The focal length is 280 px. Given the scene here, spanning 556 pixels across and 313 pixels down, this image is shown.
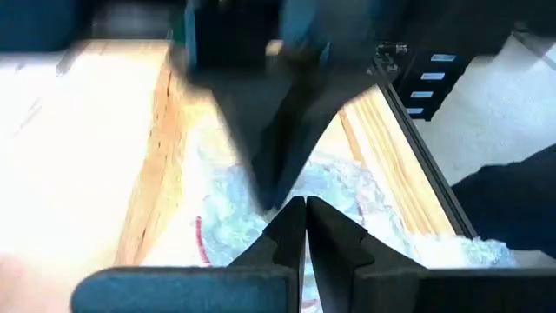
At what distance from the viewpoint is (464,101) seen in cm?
159.8

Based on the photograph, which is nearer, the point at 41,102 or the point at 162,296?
the point at 162,296

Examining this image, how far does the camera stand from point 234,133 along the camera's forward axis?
11.4 cm

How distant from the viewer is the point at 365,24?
0.210 ft

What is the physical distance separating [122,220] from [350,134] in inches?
10.03

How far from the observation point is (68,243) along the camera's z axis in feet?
0.760

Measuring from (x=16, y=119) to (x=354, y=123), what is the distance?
38.5 cm

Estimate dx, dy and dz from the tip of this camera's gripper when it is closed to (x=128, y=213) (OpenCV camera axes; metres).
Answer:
(-0.148, 0.030, 0.143)

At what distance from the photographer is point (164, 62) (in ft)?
1.294

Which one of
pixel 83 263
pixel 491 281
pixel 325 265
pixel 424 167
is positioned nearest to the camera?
pixel 491 281

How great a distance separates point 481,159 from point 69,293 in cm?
158.2

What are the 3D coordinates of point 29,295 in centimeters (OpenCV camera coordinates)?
(-18.7, 10.1, 20.7)

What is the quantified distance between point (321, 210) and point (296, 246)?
0.025m

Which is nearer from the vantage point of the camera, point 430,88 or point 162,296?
point 162,296

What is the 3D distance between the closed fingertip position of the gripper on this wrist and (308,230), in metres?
0.018

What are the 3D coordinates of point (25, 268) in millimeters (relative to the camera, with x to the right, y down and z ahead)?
(-199, 85, 218)

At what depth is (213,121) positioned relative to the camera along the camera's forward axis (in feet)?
1.086

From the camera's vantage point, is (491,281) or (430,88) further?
(430,88)

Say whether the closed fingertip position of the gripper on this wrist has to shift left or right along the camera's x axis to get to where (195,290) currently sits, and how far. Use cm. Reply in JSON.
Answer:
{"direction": "left", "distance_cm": 2.1}

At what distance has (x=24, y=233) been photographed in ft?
0.767

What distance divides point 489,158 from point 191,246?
5.042ft

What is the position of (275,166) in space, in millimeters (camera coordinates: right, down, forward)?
(-2, 3, 134)

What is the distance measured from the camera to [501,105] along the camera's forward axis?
159.5 cm

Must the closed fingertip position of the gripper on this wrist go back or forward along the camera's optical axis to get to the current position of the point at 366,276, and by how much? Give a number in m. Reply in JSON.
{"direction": "back", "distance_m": 0.057}

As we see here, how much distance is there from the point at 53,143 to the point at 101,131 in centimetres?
4.6

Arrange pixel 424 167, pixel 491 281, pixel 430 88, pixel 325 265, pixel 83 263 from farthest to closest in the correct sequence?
pixel 430 88
pixel 424 167
pixel 83 263
pixel 325 265
pixel 491 281

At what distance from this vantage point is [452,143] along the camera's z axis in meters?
1.381
